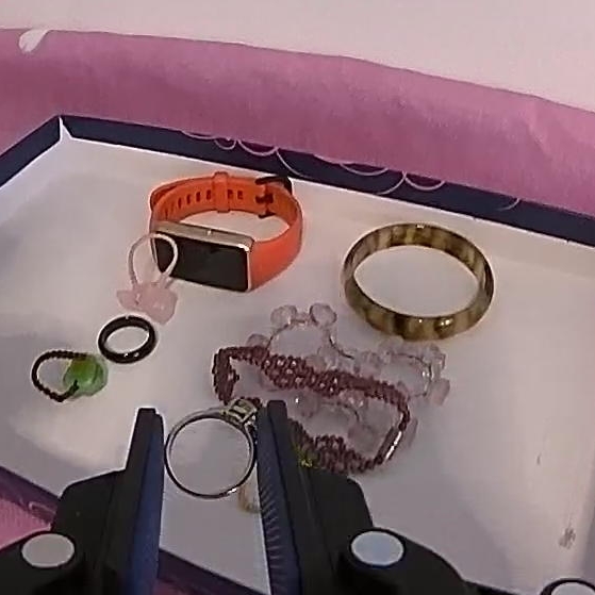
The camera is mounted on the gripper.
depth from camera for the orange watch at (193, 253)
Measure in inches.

~10.2 inches

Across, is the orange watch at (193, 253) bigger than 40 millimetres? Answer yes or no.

yes

